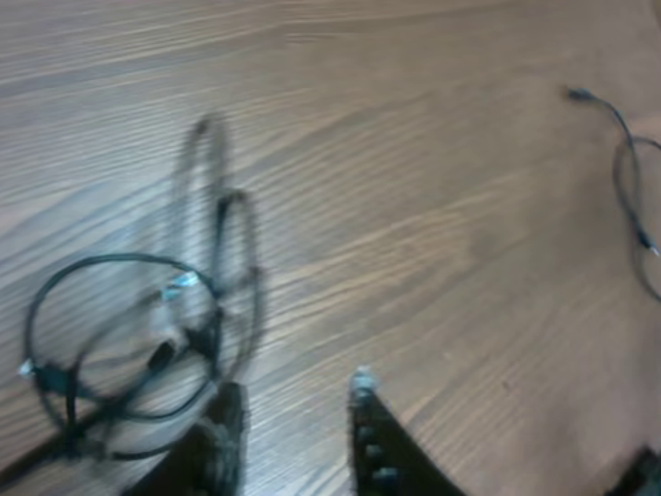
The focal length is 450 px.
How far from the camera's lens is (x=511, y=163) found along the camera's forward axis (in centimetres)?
53.6

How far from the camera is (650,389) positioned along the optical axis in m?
0.577

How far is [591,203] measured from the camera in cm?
58.7

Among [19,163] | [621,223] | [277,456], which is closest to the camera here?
[19,163]

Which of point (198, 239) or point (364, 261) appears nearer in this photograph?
point (198, 239)

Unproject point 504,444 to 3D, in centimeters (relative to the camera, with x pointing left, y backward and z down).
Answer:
(-17.7, -46.4, 20.0)

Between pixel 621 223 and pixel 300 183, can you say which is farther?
pixel 621 223

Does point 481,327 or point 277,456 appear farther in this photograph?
point 481,327

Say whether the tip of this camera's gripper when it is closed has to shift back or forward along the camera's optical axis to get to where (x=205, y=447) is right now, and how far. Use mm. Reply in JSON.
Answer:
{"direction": "back", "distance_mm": 31}

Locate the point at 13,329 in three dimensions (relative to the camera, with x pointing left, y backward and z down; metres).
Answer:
(0.221, -0.296, 0.057)

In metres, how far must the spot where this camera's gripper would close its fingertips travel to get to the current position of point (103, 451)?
0.286

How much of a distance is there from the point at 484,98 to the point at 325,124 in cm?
21.7

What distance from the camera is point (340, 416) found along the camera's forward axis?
0.391 meters

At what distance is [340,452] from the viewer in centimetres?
38.6

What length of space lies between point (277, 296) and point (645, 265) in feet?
1.694

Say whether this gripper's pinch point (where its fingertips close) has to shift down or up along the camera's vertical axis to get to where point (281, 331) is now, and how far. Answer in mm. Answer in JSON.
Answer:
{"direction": "down", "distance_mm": 37}

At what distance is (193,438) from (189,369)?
0.299 metres

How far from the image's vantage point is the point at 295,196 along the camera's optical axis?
1.338 ft

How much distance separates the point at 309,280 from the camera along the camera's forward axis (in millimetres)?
399

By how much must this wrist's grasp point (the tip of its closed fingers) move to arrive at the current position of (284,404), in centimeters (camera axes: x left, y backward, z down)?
(3.2, -27.7, 9.7)

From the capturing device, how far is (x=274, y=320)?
1.246 ft

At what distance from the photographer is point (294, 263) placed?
0.396m

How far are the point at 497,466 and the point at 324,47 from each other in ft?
1.493

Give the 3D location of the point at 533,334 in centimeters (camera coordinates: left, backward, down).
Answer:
(-22.4, -50.7, 9.5)

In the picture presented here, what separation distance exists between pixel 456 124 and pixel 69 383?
0.450 meters

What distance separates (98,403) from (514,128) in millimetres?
521

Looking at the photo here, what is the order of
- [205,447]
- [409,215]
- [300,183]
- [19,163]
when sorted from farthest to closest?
[409,215], [300,183], [19,163], [205,447]
